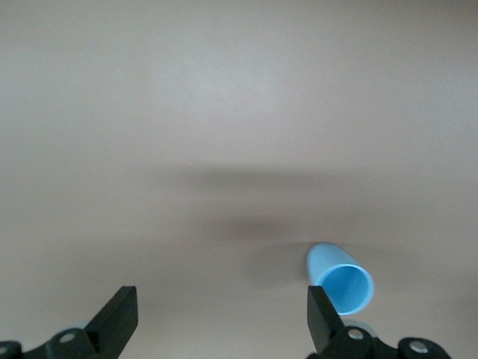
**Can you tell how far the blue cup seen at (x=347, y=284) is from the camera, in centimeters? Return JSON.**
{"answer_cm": 46.2}

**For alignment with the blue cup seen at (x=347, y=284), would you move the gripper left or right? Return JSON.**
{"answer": "right"}

